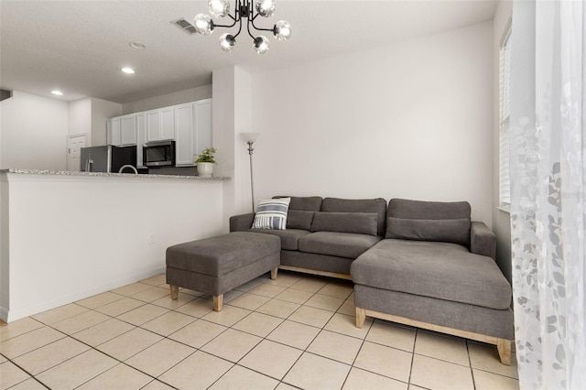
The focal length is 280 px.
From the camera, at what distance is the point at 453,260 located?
2.01 m

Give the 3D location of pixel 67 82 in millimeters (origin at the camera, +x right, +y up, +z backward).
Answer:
(-3775, 1876, -4688)

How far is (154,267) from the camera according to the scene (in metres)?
3.27

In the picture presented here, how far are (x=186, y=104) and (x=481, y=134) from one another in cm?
419

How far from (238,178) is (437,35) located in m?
3.07

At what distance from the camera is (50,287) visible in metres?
2.38

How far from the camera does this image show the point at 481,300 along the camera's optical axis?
1.68 m

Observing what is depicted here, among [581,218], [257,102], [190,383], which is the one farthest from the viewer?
[257,102]

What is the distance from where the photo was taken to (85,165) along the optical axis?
5.13 metres

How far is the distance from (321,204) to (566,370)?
2769mm

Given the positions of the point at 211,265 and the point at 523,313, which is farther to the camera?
the point at 211,265

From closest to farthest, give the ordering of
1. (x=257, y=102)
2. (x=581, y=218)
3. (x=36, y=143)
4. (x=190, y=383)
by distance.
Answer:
(x=581, y=218)
(x=190, y=383)
(x=257, y=102)
(x=36, y=143)

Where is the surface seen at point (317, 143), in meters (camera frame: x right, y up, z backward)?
(0.34, 0.72, -3.91)

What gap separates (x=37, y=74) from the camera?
4328 mm

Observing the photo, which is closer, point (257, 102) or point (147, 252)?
point (147, 252)

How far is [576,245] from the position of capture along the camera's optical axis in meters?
0.97

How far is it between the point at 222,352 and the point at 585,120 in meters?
2.05

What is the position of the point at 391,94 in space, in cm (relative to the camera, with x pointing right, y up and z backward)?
(121, 123, -344)

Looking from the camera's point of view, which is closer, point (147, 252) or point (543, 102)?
point (543, 102)

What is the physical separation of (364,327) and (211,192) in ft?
9.19

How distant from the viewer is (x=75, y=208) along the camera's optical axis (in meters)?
2.54

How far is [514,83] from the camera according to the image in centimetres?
128

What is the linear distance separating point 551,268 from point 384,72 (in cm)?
301
